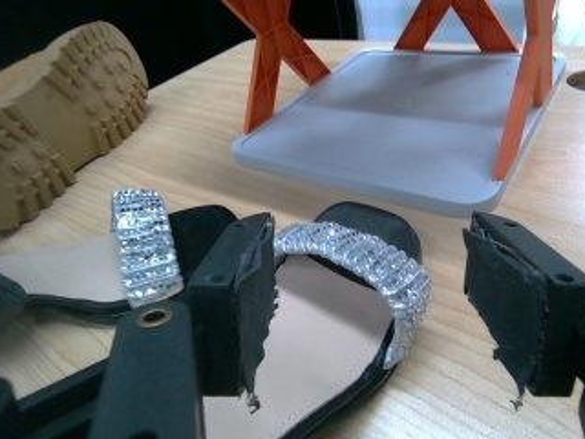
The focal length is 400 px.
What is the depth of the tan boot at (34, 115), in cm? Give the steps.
True size ≈ 12.6 cm
Edge pixels: (10, 69), (71, 183)
Apparent size = sqrt((71 - 10)^2 + (183 - 69)^2) = 129 px
Depth = focal length * true size / apparent size = 400 * 12.6 / 129 = 39.1 cm
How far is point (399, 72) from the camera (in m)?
0.434
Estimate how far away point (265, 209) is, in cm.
30.3
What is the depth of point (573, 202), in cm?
24.9
